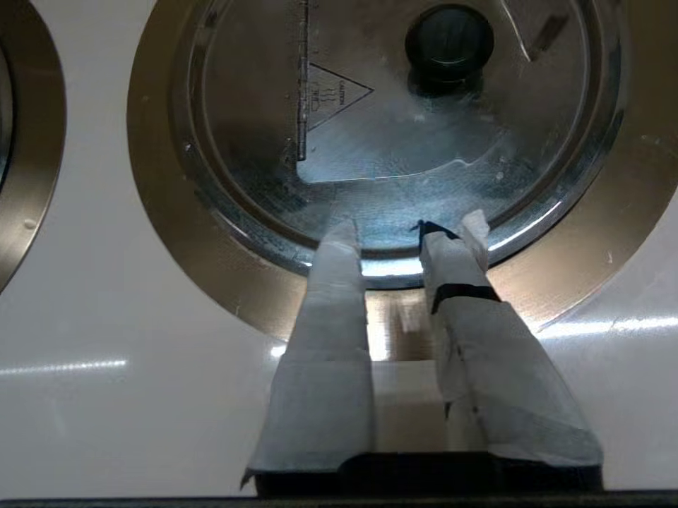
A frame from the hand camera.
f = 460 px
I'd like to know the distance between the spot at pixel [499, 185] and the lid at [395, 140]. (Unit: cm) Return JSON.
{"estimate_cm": 5.7}
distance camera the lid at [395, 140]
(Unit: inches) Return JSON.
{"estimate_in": 9.2}
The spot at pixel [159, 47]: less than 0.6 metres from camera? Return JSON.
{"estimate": true}
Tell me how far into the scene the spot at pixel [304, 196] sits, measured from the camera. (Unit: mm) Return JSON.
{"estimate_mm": 236}
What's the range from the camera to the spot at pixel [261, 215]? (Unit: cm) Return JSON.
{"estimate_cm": 23.7}
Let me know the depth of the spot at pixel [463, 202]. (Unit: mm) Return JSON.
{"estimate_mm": 221}
